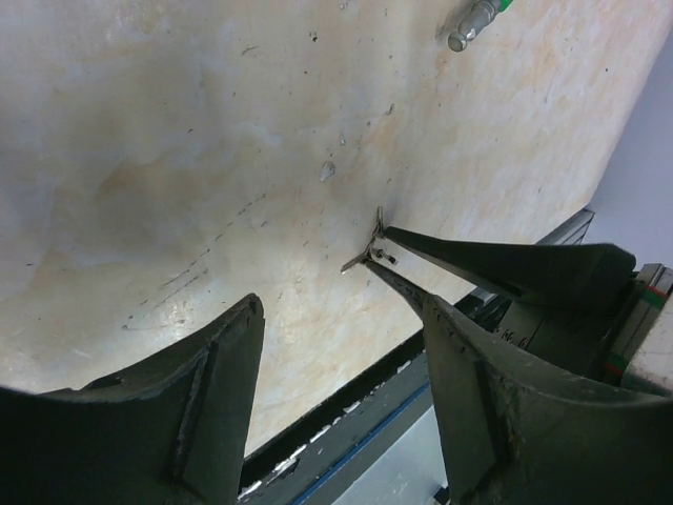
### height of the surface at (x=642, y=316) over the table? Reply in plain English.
Its height is 0.122 m.

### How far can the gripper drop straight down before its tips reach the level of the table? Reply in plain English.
The tips are 0.043 m up.

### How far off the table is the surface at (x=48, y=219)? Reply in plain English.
Its height is 0.000 m.

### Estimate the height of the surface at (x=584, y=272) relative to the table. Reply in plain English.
Its height is 0.101 m.

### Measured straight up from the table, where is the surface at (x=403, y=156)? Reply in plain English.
Its height is 0.000 m.

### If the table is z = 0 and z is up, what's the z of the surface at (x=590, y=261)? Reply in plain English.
Its height is 0.101 m.

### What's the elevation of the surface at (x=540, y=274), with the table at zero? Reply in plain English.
Its height is 0.087 m.

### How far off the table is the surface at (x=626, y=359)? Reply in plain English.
Its height is 0.124 m.

